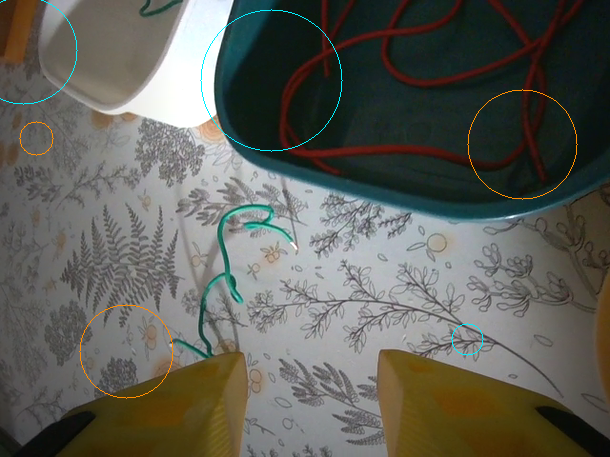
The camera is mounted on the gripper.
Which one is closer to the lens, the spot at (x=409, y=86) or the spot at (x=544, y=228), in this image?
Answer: the spot at (x=544, y=228)
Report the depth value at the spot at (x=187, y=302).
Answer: 25.5 cm
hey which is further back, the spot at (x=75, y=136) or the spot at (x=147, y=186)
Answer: the spot at (x=75, y=136)
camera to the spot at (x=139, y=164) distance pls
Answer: 30.0 cm
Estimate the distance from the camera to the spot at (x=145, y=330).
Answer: 27.4 cm
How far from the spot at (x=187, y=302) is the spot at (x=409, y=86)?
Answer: 19.4 cm
